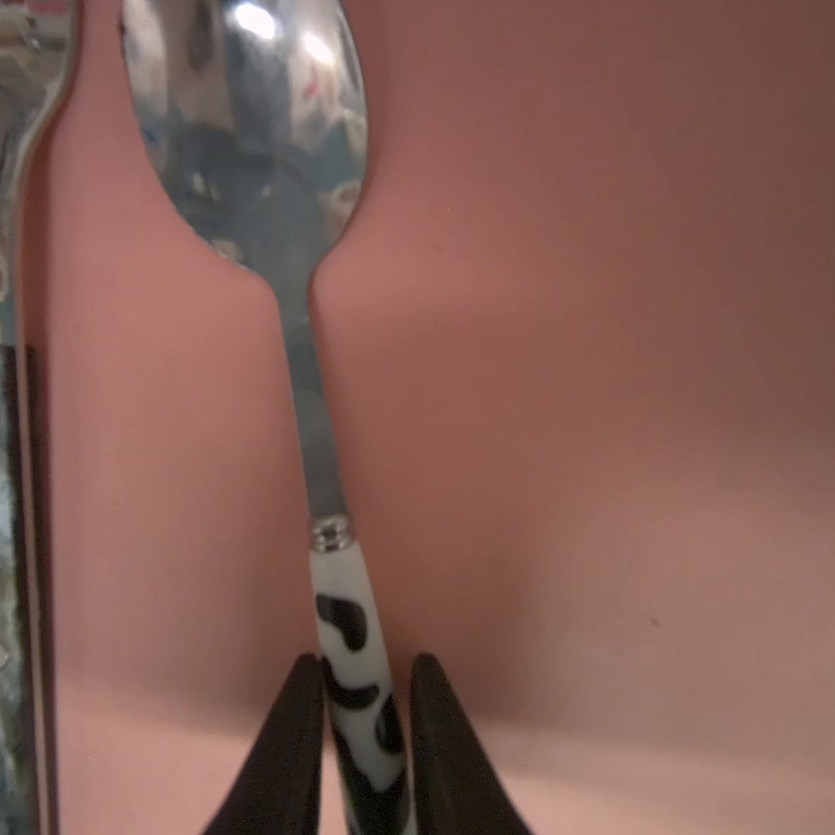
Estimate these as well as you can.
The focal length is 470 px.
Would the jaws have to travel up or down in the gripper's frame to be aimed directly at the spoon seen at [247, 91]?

up

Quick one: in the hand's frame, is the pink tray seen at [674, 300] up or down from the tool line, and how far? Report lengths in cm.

up: 6.7 cm

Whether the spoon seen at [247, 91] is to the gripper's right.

no

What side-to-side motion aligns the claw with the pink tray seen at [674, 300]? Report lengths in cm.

right: 5.5 cm

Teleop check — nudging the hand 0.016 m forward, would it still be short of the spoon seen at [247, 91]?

yes

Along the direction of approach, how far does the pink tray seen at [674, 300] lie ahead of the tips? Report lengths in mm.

approx. 21 mm

